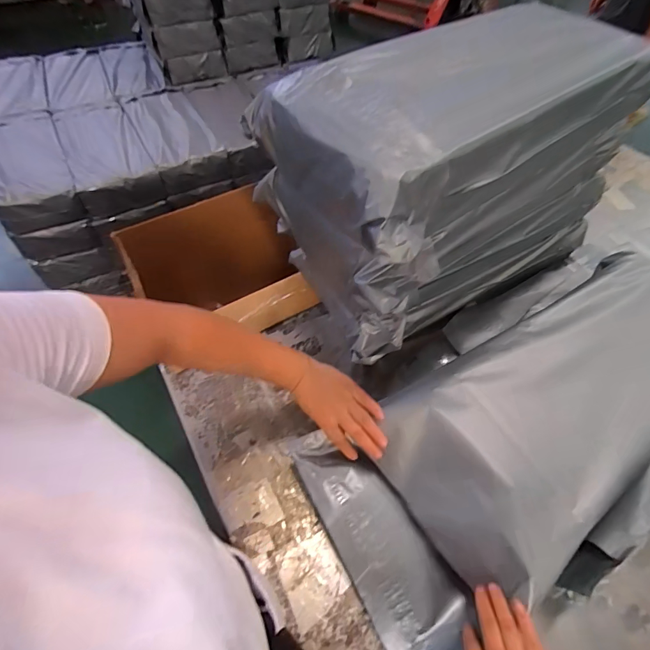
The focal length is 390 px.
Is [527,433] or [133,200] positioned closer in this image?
[527,433]

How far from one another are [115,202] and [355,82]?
3.315 ft

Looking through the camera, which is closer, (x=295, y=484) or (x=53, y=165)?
(x=295, y=484)

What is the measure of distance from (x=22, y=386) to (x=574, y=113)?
621 mm

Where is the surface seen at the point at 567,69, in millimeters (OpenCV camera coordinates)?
(321, -338, 463)

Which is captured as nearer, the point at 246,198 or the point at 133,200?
the point at 246,198

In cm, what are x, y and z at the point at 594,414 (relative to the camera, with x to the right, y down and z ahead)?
(35.9, 11.5, 51.0)

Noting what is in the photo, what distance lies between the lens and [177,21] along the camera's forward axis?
1.259 meters

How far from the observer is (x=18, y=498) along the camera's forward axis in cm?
24.1

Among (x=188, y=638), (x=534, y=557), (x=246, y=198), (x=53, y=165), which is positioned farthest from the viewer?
(x=53, y=165)

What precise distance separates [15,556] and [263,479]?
1.347 ft

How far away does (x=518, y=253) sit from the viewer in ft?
2.268

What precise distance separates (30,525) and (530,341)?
0.595 m

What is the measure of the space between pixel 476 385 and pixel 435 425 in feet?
0.268

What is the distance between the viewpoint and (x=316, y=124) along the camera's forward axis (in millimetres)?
382

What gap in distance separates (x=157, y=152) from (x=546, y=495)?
4.332 ft

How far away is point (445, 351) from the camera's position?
70.9 centimetres

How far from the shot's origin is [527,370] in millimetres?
555

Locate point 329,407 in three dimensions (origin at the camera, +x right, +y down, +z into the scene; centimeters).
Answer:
(0.9, 10.6, 54.6)

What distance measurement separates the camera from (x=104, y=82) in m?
1.426

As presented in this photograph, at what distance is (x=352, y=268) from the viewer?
0.484 m

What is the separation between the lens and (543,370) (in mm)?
553

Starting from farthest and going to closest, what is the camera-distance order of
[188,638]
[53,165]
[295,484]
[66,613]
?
[53,165] → [295,484] → [188,638] → [66,613]
